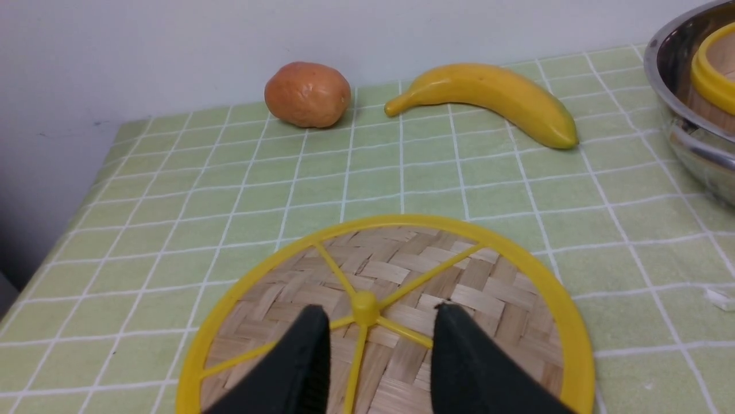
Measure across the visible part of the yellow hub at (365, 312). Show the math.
Real size ≈ 1.9 cm
Edges: (362, 291), (368, 325)
Apparent size = √((368 − 362)² + (325 − 291)²) = 35 px
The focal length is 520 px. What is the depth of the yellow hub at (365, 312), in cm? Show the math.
Depth = focal length × real size ÷ apparent size = 520 × 1.9 ÷ 35 = 28.2 cm
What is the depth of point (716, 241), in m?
0.294
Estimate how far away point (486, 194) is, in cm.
36.1
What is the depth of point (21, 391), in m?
0.301
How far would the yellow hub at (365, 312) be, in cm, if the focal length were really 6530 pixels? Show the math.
Depth = focal length × real size ÷ apparent size = 6530 × 1.9 ÷ 35 = 354.5 cm
